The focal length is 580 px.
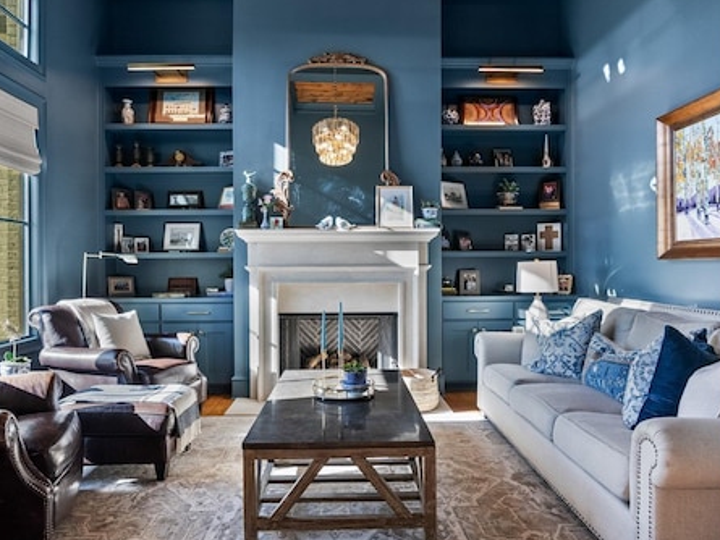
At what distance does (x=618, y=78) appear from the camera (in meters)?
4.75

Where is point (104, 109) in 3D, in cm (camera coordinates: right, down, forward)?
(-246, -155, 555)

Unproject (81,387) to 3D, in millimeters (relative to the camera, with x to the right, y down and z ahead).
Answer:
(-1807, 762, 3738)

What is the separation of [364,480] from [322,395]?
48cm

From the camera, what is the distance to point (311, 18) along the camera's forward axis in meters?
5.39

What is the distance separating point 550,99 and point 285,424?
15.6 ft

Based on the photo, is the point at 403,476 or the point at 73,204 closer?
the point at 403,476

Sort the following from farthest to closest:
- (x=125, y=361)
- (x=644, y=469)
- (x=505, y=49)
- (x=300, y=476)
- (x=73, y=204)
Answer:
1. (x=505, y=49)
2. (x=73, y=204)
3. (x=125, y=361)
4. (x=300, y=476)
5. (x=644, y=469)

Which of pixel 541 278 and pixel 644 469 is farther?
pixel 541 278

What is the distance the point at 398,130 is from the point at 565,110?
1.75 meters

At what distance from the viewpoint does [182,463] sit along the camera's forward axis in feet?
11.4

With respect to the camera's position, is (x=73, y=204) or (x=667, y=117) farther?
(x=73, y=204)

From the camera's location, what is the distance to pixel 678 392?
239 cm

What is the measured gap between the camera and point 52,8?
183 inches

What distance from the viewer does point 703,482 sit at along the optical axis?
76.4 inches

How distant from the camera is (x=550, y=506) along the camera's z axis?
112 inches

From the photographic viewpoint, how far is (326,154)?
5.27 m

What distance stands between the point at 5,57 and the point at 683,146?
4561 mm

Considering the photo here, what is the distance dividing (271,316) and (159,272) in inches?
56.4

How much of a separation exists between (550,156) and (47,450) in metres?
5.21

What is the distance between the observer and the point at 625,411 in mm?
2603

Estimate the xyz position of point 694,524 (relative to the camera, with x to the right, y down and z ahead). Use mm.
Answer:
(1122, 855, 1968)

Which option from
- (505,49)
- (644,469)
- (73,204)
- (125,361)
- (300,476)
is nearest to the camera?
(644,469)
